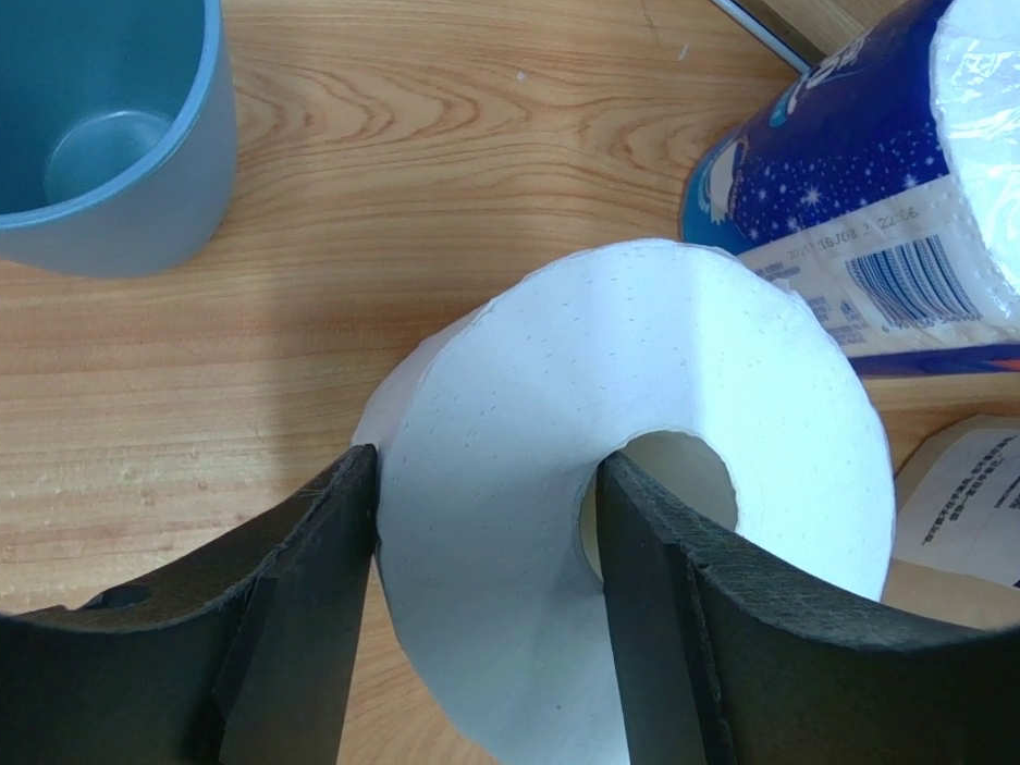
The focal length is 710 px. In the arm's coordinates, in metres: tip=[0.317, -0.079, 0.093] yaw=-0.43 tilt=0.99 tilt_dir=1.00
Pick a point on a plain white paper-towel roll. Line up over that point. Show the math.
Plain white paper-towel roll: at (567, 374)
Spot straight below the gripper: (486, 469)
Offset right in the image ~ 0.011 m
Offset up in the image ~ 0.018 m
Image right, in the arm's axes = (cos(yaw), sin(yaw)) = (cos(-0.43), sin(-0.43)) = (0.909, -0.417)
Image up, in the arm's axes = (-sin(yaw), cos(yaw)) = (0.417, 0.909)
Move = offset right * image right + offset up * image up = 0.011 * (0.909, -0.417) + 0.018 * (0.417, 0.909) = (0.018, 0.012) m
Goal = tip + move = (0.317, -0.079) + (0.018, 0.012) = (0.335, -0.067) m
Length of the move = sqrt(0.018**2 + 0.012**2) = 0.022 m
Lined up already (within 0.02 m)? 0.022 >= 0.02, so no
